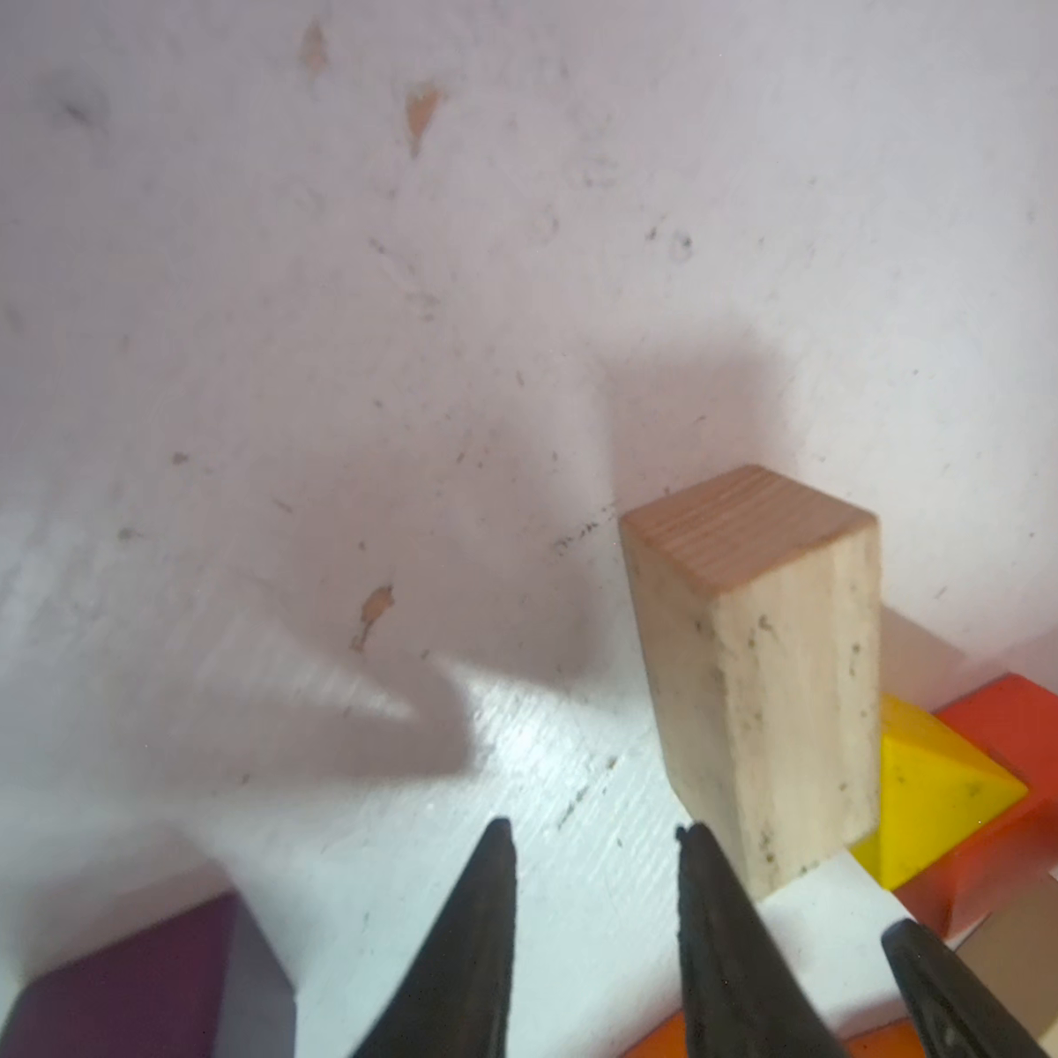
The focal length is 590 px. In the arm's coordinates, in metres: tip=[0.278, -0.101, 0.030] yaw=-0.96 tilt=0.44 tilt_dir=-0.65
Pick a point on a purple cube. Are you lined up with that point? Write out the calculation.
Purple cube: at (137, 980)
Spot straight below the gripper: (548, 773)
Offset right in the image ~ -0.065 m
Offset up in the image ~ -0.006 m
Image right, in the arm's axes = (cos(yaw), sin(yaw)) = (cos(-0.96), sin(-0.96)) = (0.574, -0.819)
Image up, in the arm's axes = (-sin(yaw), cos(yaw)) = (0.819, 0.574)
Move = offset right * image right + offset up * image up = -0.065 * (0.574, -0.819) + (-0.006) * (0.819, 0.574) = (-0.042, 0.050) m
Goal = tip + move = (0.278, -0.101) + (-0.042, 0.050) = (0.236, -0.051) m
Distance to move = sqrt((-0.042)**2 + 0.050**2) = 0.065 m
Lined up (within 0.02 m)? 0.065 >= 0.02, so no
